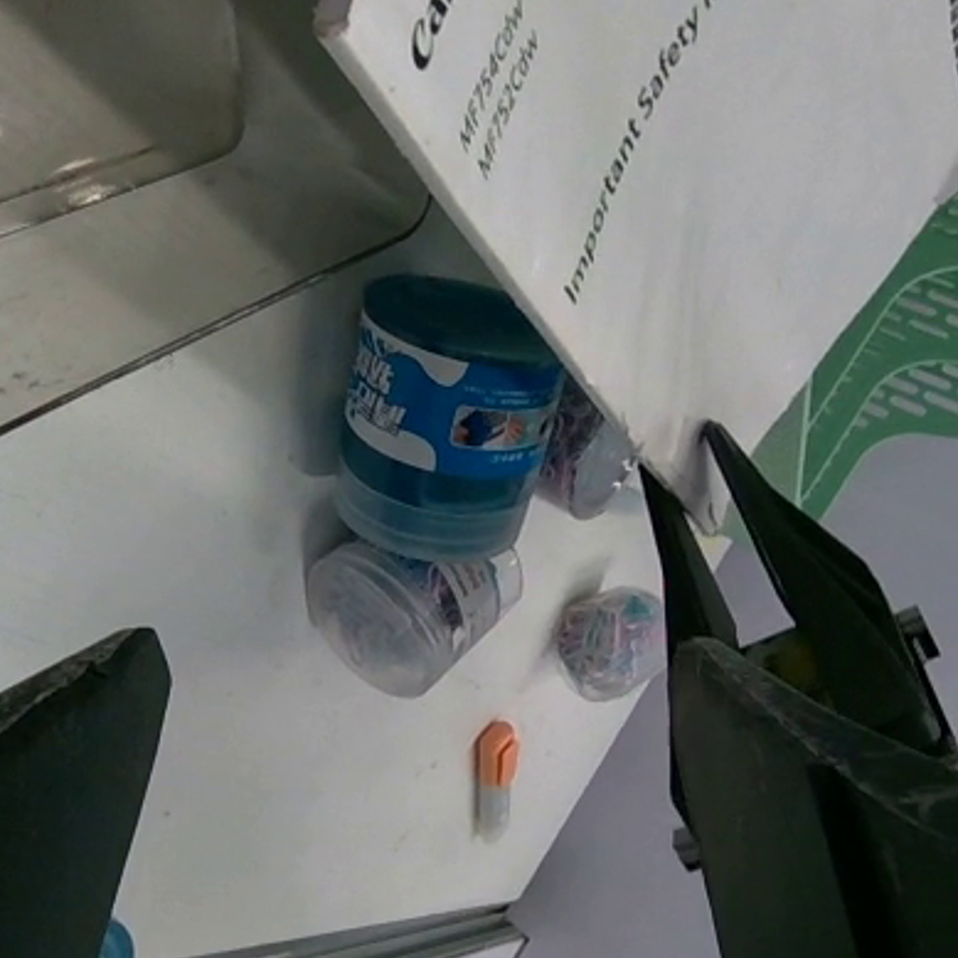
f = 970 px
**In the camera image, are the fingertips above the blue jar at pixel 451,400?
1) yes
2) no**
2

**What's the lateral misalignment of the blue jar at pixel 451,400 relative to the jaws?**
right 0.6 centimetres

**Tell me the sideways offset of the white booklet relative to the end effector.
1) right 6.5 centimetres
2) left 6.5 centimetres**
1

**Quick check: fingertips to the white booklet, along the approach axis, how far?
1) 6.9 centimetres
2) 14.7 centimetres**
2

